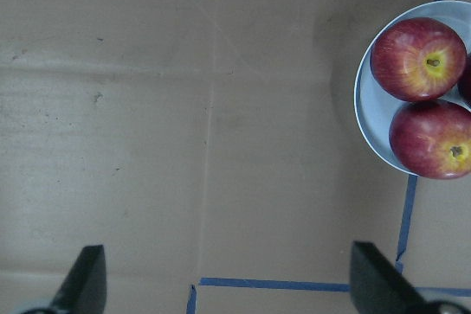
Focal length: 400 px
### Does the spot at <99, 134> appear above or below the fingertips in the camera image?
above

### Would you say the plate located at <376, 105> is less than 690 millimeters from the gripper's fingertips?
yes

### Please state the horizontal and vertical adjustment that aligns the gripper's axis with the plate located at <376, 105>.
174 millimeters to the right, then 34 millimeters up

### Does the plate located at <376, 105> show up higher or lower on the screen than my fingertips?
higher

